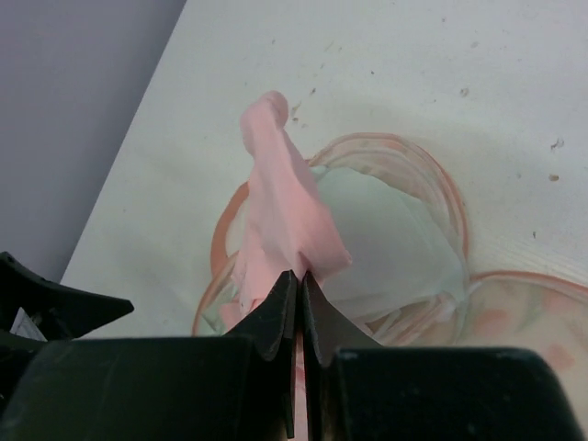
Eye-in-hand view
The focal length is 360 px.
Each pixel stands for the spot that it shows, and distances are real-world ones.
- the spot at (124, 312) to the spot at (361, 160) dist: 284 mm
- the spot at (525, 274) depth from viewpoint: 281 mm
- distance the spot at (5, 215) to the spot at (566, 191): 718 mm
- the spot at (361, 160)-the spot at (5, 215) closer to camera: the spot at (361, 160)
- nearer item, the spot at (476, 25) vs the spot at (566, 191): the spot at (566, 191)
